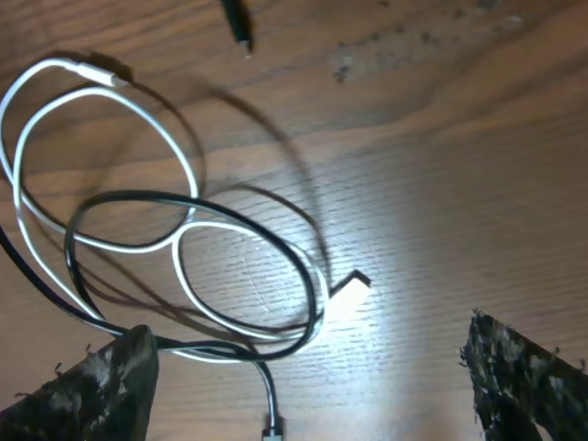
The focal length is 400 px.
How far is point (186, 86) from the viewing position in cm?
19.5

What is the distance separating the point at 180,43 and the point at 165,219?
95 mm

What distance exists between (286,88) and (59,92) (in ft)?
0.39

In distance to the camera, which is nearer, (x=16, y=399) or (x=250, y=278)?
(x=250, y=278)

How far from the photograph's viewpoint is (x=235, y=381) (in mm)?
274

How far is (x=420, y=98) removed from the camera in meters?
0.18

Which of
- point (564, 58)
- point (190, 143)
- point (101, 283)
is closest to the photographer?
point (564, 58)

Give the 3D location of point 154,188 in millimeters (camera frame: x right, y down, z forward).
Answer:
(-77, -18, 221)

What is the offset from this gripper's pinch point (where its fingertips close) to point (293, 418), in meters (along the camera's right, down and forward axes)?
(-0.002, 0.106, 0.187)

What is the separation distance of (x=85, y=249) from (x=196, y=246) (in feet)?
0.24

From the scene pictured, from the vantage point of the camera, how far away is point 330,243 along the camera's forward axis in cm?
22.0

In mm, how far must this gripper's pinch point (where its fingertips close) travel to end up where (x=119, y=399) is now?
40

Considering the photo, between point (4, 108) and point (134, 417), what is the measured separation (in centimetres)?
19.9

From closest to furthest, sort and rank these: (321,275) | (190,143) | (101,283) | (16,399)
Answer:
(190,143)
(321,275)
(101,283)
(16,399)

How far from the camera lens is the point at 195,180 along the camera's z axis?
0.706 ft

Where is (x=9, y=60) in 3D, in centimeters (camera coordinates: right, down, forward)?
(-14.4, -8.1, 20.2)

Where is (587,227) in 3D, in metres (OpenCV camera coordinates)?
(0.148, 0.003, 0.196)

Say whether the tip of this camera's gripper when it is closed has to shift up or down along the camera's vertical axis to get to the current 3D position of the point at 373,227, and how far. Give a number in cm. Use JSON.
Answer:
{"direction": "up", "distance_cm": 3.1}

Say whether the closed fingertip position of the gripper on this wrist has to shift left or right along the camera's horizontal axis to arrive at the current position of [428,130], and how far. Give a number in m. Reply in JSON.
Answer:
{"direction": "right", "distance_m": 0.062}

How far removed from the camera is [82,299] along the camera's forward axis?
0.26 meters

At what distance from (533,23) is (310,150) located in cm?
11.0

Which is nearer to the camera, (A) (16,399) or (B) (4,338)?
(B) (4,338)

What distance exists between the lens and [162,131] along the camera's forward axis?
0.675ft

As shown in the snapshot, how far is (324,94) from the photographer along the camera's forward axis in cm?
18.8

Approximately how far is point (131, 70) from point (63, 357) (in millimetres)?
213

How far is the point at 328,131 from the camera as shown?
0.638 feet

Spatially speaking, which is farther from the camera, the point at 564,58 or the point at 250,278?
the point at 250,278
